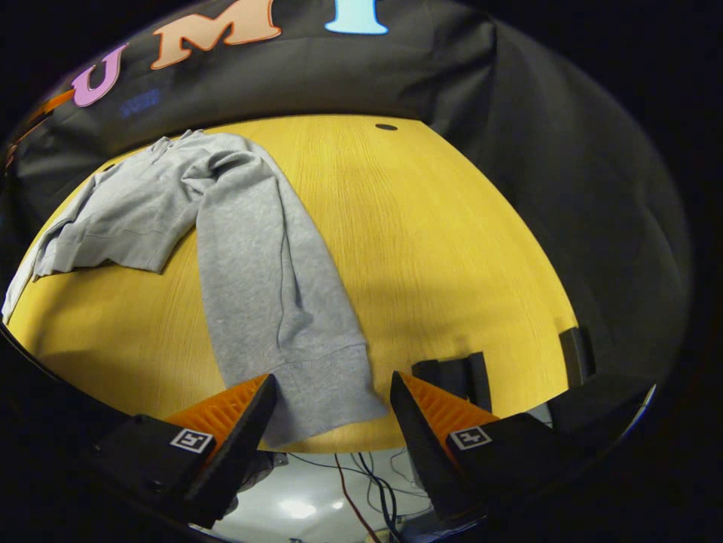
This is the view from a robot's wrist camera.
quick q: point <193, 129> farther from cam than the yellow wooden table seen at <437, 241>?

Yes

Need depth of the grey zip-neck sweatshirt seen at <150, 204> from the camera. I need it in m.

0.240 m

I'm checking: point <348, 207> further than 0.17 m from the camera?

Yes

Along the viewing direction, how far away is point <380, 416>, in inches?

5.4 in

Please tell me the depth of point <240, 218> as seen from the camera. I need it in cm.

22.2 cm

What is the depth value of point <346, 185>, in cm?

32.0 cm

